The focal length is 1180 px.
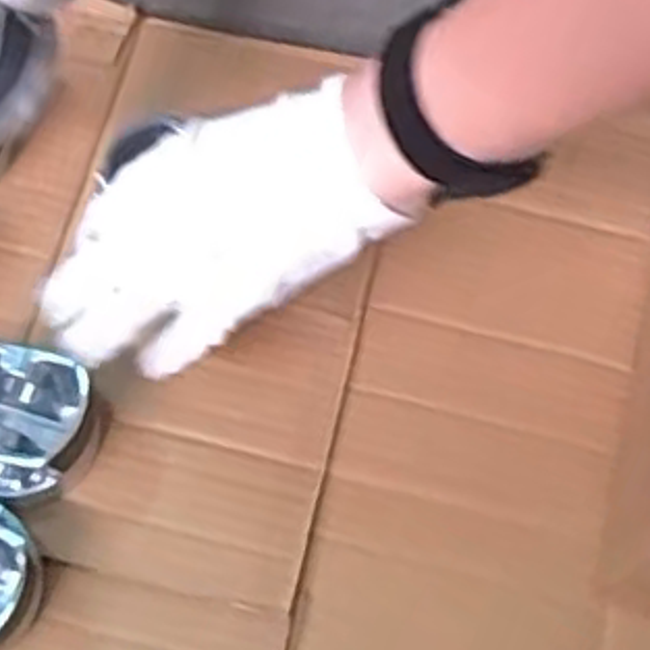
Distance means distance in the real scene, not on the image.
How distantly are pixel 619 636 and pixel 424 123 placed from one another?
0.907 feet

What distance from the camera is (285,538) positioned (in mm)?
548

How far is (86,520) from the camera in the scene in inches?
21.35

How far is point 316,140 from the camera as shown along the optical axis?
460 mm

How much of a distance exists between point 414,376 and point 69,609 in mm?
200

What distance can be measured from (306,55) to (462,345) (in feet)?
0.618

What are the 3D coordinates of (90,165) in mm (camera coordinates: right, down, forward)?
(-127, -87, 629)

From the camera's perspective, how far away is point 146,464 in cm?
55.8

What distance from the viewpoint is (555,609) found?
22.09 inches

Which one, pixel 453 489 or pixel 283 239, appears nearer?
pixel 283 239

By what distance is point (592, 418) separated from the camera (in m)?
0.599

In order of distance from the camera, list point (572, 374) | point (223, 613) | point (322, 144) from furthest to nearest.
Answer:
point (572, 374)
point (223, 613)
point (322, 144)

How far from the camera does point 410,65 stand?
40.4cm

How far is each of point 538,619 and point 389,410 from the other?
0.117 meters

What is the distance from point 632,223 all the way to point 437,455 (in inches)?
6.81

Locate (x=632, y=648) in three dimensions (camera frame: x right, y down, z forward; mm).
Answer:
(136, 145, 551)

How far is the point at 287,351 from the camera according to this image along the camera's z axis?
58.6 centimetres

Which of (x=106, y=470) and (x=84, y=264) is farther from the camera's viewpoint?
(x=106, y=470)

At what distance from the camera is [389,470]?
22.53 inches

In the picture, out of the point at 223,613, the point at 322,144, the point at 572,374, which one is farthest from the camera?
the point at 572,374

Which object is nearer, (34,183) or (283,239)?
(283,239)

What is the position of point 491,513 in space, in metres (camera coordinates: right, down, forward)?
(0.078, 0.090, 0.576)

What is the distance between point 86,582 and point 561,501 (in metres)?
0.228
